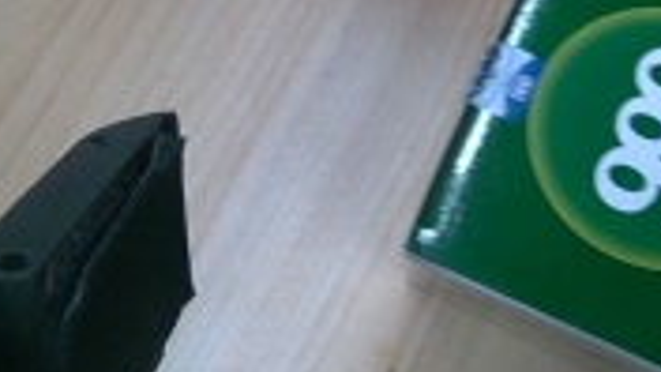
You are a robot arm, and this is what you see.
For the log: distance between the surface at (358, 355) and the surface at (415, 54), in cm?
8.8 cm.
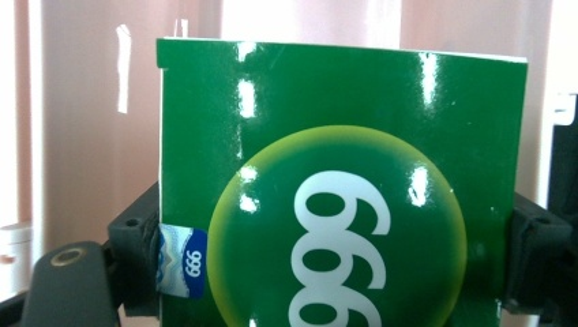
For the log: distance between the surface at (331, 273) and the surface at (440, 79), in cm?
5.0 cm.
